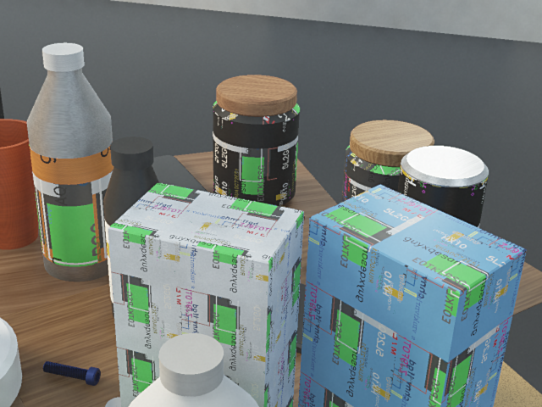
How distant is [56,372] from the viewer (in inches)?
22.06

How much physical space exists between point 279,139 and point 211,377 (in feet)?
1.347

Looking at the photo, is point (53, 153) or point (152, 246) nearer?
point (152, 246)

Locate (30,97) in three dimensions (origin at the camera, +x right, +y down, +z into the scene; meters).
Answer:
(-0.916, -0.405, 3.060)

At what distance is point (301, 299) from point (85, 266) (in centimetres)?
18.1

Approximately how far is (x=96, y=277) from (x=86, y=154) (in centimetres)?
11.4

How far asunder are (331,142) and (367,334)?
93.06 inches

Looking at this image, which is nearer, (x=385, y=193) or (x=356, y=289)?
(x=356, y=289)

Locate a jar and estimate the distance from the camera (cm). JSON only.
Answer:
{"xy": [256, 139], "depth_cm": 74.3}

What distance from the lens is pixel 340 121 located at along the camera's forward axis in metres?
2.939

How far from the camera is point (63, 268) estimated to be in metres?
0.665

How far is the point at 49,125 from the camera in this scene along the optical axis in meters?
0.609

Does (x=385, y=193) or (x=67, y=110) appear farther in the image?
(x=67, y=110)

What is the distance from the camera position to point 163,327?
0.441m

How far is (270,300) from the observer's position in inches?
16.29

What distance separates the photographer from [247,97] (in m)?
0.741

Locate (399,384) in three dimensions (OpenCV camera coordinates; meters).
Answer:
(0.068, 0.096, 0.427)

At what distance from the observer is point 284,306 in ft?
1.460
